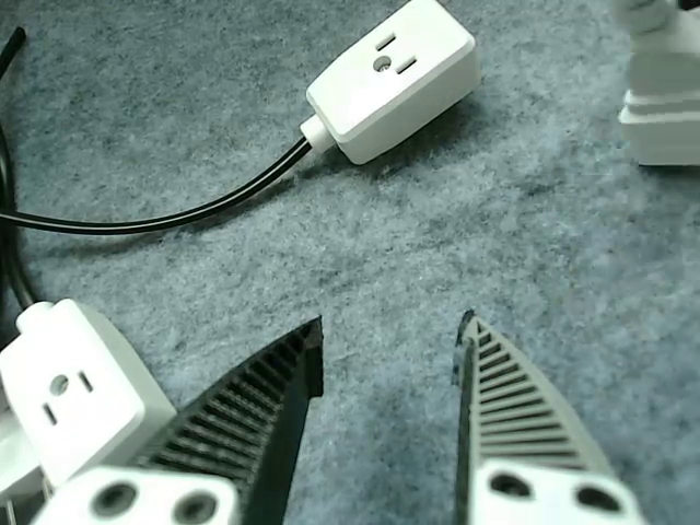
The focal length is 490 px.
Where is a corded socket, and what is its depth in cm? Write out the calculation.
Pixel: (394, 78)
Edges: (328, 128), (464, 28)
Apparent size = √((464 − 328)² + (128 − 28)²) = 169 px
True size ≈ 4.8 cm
Depth = focal length × true size ÷ apparent size = 490 × 4.8 ÷ 169 = 13.9 cm
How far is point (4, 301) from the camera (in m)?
0.17
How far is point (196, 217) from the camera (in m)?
0.16
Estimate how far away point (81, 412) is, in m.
0.13
